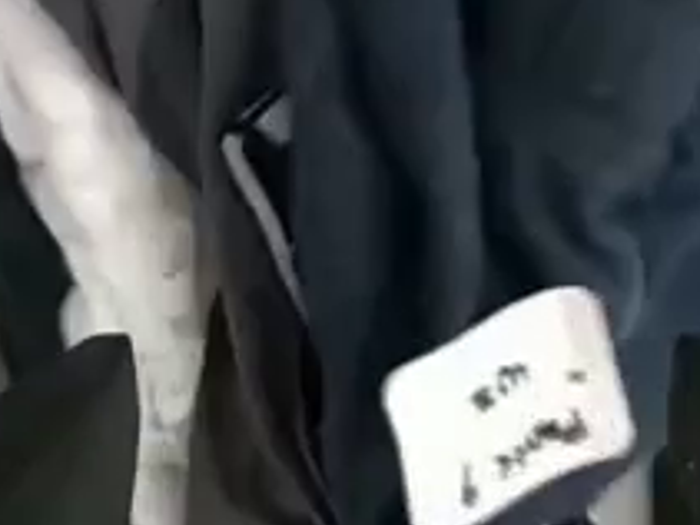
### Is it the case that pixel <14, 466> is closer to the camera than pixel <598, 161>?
yes

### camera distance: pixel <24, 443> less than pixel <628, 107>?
yes

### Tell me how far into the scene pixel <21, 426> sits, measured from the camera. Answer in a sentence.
Pixel <21, 426> sits about 8.4 cm away.

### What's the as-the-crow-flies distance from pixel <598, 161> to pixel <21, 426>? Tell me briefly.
Around 11.8 cm.

